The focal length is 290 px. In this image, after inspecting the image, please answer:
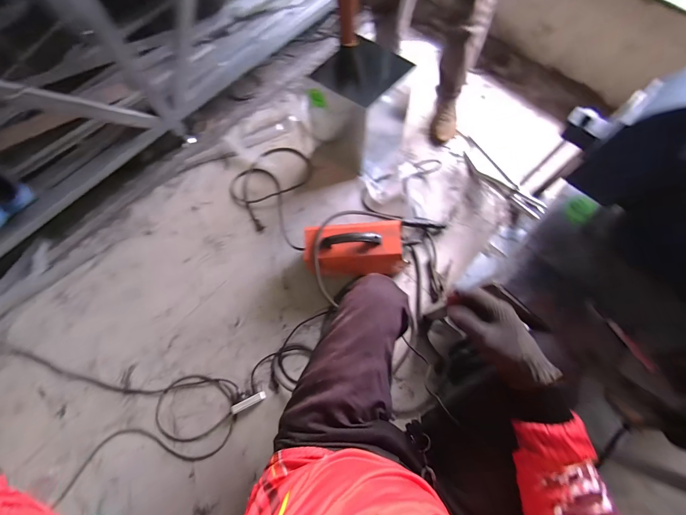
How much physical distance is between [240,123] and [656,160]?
1.348 metres

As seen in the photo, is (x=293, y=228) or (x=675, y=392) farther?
(x=293, y=228)

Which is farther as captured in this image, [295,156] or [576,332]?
[295,156]

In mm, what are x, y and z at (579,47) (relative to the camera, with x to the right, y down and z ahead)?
(980, -869, 1218)

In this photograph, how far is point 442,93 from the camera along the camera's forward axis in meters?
1.162

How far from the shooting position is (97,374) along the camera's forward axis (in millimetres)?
1013

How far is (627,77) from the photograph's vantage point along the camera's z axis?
1174 millimetres

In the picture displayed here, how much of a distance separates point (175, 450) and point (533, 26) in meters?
2.137

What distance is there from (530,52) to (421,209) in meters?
0.957

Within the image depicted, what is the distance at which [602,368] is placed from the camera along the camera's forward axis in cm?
51.5

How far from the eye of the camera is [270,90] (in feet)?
4.516

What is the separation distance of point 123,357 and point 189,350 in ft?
0.771

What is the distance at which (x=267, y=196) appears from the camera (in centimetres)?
120.5

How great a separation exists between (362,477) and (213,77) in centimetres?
142.2

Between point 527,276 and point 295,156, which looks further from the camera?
point 295,156

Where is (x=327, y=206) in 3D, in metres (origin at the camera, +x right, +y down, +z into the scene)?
(-0.062, -0.201, 1.169)

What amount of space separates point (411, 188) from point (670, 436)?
0.923 m

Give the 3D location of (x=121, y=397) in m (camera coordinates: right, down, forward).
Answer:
(-0.752, 0.474, 0.999)

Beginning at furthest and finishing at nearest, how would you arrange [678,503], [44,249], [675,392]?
[44,249], [678,503], [675,392]

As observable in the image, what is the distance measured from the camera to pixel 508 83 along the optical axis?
4.367 feet

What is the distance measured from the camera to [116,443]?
95.5cm

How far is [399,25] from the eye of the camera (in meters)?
1.084

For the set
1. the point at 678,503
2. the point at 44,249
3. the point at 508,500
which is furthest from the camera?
the point at 44,249
